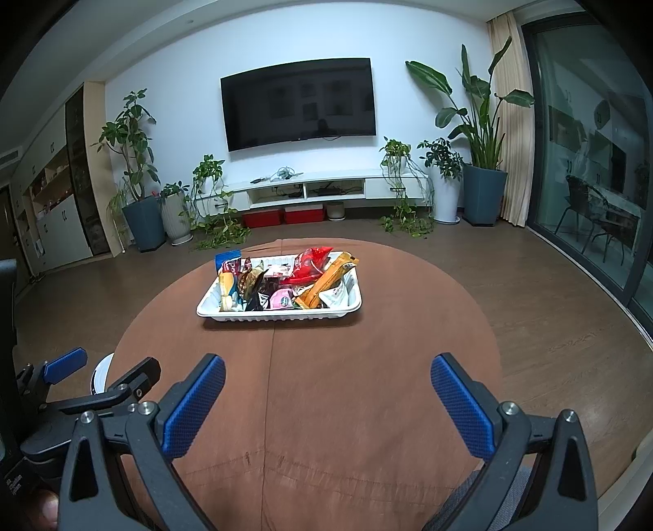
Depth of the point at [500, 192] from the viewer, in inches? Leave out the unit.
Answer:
75.0
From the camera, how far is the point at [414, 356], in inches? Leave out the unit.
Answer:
13.0
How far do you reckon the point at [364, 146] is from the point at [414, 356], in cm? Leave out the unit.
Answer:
235.1
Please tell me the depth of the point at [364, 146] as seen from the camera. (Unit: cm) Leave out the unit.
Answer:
215.2
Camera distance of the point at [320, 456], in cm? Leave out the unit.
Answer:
22.3
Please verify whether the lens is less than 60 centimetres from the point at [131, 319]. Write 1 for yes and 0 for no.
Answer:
0
